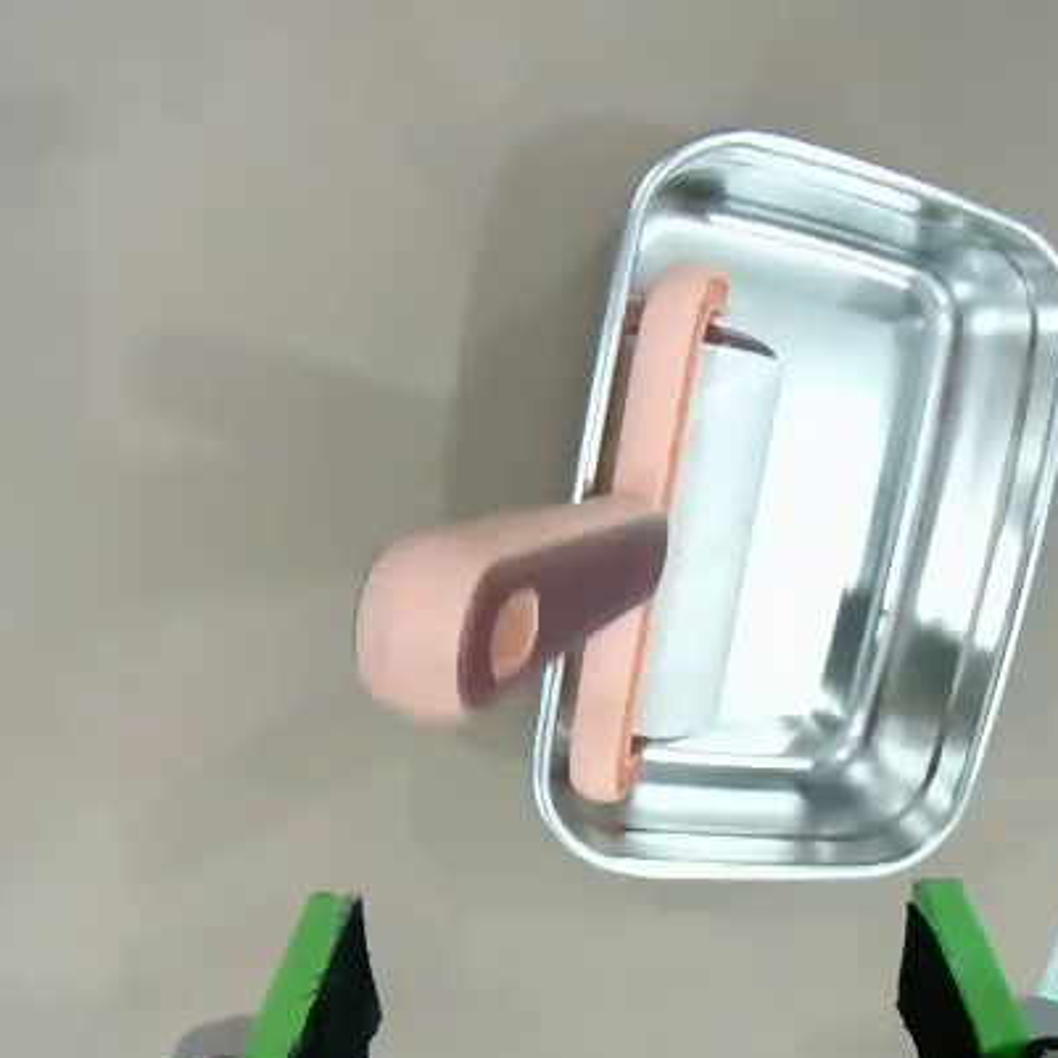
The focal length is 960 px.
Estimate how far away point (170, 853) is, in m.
0.274
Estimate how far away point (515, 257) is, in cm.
24.9
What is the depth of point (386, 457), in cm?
25.7
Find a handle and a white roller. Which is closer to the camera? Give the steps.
Handle: at (470, 605), depth ≈ 11.4 cm
White roller: at (726, 439), depth ≈ 22.9 cm
Depths: 11.4 < 22.9
Closer: handle
